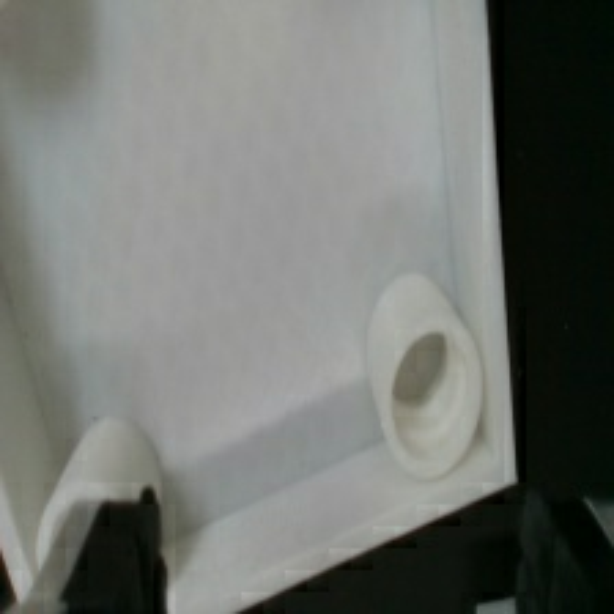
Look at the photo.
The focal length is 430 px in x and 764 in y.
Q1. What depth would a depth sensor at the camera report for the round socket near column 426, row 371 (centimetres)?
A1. 16.4

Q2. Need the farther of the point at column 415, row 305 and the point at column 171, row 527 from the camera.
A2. point at column 171, row 527

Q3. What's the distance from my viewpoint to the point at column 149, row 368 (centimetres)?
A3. 15.8

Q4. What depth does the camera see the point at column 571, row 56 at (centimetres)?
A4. 15.2

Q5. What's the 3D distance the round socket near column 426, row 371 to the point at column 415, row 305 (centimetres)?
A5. 2.5

